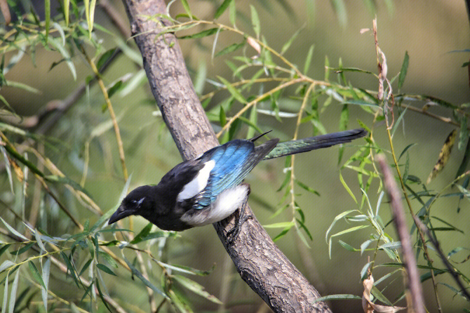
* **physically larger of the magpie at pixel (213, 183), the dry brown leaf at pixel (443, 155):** The magpie.
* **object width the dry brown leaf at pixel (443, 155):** 0.015 meters.
